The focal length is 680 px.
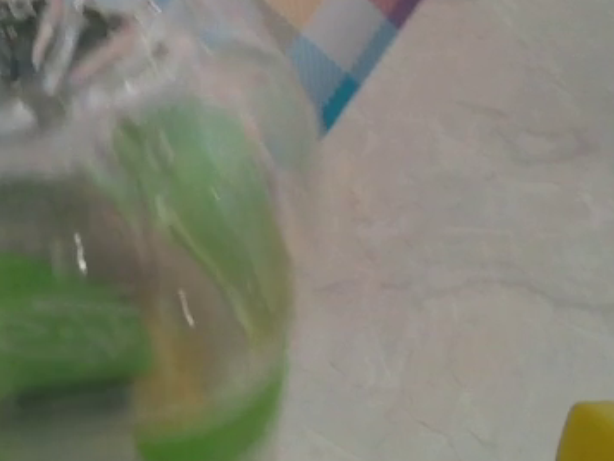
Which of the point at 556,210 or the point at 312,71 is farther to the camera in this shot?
the point at 312,71

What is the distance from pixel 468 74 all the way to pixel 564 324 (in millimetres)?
286

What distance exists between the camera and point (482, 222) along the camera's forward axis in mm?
562

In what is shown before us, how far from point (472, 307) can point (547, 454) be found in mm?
122

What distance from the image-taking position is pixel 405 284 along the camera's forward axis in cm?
58.8

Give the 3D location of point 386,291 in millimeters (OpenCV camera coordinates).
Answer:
(66, 51, 598)

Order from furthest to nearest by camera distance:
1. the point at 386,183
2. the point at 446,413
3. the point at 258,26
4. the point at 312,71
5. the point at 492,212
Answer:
the point at 312,71, the point at 258,26, the point at 386,183, the point at 492,212, the point at 446,413

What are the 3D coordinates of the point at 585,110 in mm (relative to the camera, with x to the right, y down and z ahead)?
(211, -93, 546)

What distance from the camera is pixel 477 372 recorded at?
498mm

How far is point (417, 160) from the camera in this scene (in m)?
0.655

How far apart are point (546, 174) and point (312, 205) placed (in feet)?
0.866

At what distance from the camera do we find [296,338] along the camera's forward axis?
649mm

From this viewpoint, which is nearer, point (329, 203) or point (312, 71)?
point (329, 203)

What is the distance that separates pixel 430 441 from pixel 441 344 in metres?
0.072

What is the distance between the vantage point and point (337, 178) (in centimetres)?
73.1

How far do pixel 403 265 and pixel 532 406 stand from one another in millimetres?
174

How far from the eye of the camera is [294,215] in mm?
754

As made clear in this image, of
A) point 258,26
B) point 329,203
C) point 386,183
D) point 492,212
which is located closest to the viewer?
point 492,212

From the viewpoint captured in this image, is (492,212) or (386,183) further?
(386,183)

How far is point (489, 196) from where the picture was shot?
22.50 inches

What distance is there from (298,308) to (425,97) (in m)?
0.246

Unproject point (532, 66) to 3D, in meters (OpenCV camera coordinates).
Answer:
(0.194, -0.144, 0.612)

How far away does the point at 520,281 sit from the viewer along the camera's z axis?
1.678ft
